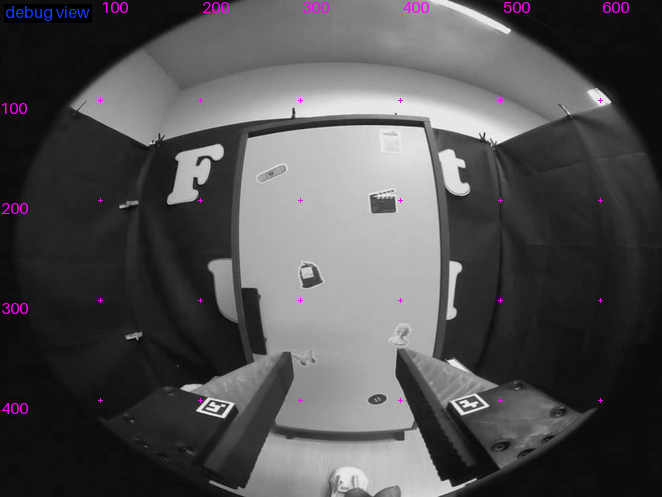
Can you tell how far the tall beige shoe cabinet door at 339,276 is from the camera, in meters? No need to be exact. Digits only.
0.36
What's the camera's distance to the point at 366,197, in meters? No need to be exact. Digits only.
0.36
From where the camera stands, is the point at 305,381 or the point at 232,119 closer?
point at 305,381
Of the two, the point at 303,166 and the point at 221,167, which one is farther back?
point at 221,167
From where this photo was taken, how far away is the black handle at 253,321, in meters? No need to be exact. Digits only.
0.38
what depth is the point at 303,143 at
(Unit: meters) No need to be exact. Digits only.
0.38
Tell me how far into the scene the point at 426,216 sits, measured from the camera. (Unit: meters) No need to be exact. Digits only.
0.34
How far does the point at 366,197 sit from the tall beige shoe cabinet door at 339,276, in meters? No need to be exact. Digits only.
0.15
